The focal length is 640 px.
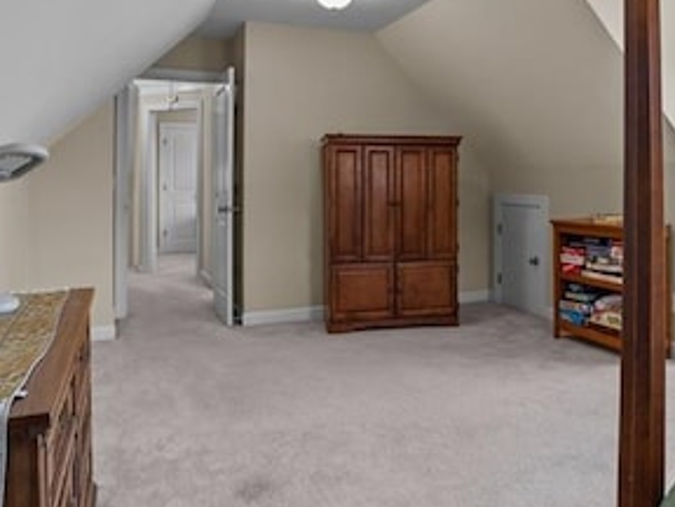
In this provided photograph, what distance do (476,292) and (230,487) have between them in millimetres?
3808

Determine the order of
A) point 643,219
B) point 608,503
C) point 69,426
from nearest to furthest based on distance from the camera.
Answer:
1. point 643,219
2. point 69,426
3. point 608,503

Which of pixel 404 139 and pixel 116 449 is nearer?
pixel 116 449

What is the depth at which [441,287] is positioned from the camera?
5.05 metres

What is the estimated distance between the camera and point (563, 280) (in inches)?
172

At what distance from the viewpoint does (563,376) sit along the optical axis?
3.54 meters

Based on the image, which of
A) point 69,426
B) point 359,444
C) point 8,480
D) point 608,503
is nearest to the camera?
point 8,480

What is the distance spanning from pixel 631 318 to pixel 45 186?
463 centimetres

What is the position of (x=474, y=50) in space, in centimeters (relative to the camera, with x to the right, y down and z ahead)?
(100, -147, 443)

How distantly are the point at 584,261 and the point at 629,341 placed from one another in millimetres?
3525

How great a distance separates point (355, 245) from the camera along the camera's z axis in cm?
497

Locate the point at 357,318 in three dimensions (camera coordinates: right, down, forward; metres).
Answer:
(0.19, 0.47, 4.96)

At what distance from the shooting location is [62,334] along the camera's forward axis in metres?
1.63

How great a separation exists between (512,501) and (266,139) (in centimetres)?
368

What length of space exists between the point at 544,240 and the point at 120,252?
333 cm

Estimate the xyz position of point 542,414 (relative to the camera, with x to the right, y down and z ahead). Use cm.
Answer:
(99, 75, 299)

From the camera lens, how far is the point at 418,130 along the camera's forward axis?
220 inches

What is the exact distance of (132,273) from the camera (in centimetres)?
850

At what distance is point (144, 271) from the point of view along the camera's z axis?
28.3ft

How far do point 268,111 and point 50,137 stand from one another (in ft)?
5.50

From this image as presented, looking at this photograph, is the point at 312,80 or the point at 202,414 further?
the point at 312,80

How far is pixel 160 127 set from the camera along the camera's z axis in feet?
31.4
